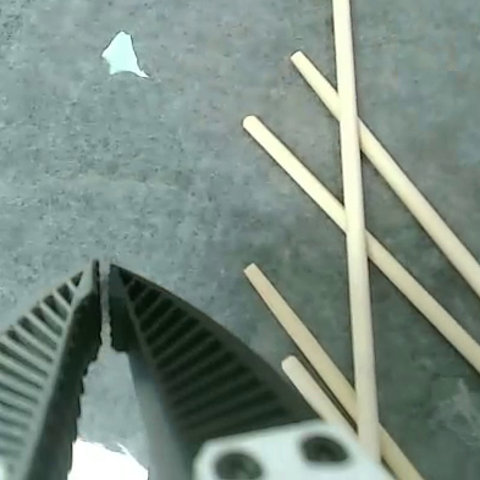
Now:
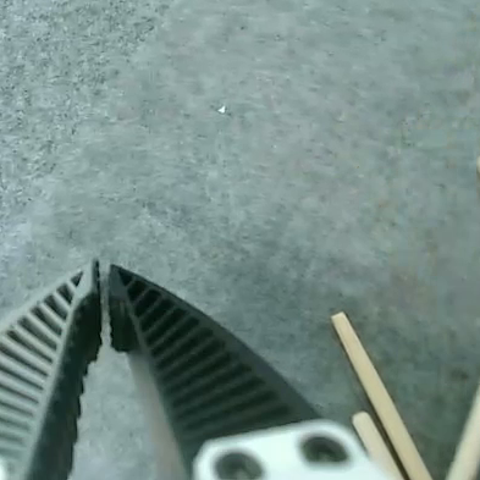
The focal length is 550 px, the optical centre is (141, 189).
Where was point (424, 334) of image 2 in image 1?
[336, 265]
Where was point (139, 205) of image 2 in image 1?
[43, 204]
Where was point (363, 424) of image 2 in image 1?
[293, 368]
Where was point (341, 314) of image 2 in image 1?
[252, 266]
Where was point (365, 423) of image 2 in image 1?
[295, 366]
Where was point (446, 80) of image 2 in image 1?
[315, 10]
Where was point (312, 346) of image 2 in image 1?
[232, 302]
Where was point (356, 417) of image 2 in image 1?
[285, 362]
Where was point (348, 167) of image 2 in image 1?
[237, 120]
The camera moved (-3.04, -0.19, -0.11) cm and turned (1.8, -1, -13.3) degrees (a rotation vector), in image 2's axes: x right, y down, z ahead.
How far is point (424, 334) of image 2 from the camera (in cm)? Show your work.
Match in image 1: (336, 265)
Lens distortion: small
Corrected for the turn = (336, 265) rotated by (-1.8, 1, 13.3) degrees = (323, 328)
Parallax in x = 323 - 424 = -101 px
Pixels from centre = 323 - 141 = 182 px
Depth = (focal length · move right - pixels from centre · move ahead) / parallax = (550 · (-3.04) - 182 · (-0.11)) / (-101) = (-1672 - (-20.02)) / (-101) = -1651.98 / (-101) = 16.4 cm
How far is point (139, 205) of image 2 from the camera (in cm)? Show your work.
Match in image 1: (43, 204)
Lens distortion: small
Corrected for the turn = (43, 204) rotated by (-1.8, 1, 13.3) degrees = (50, 199)
Parallax in x = 50 - 139 = -89 px
Pixels from centre = 50 - 141 = -91 px
Depth = (focal length · move right - pixels from centre · move ahead) / parallax = (550 · (-3.04) - (-91) · (-0.11)) / (-89) = (-1672 - 10.01) / (-89) = -1682.01 / (-89) = 18.9 cm
